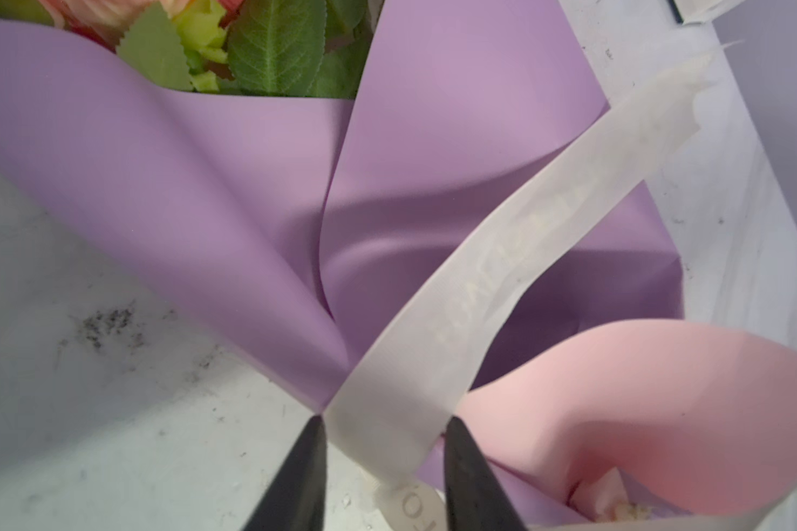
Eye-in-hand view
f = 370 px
Question: If a robot mixed up left and right and fetched what it thought was the right one of the cream gold-lettered ribbon @ (611, 151) and the bouquet @ (410, 232) in this image, which would it bring, the cream gold-lettered ribbon @ (611, 151) or the bouquet @ (410, 232)?
Answer: the bouquet

Question: Suppose someone exchanges the positions of the bouquet @ (410, 232) and the cream gold-lettered ribbon @ (611, 151); where would the cream gold-lettered ribbon @ (611, 151) sit relative to the bouquet @ (410, 232) in the photo, left or right?
Answer: left

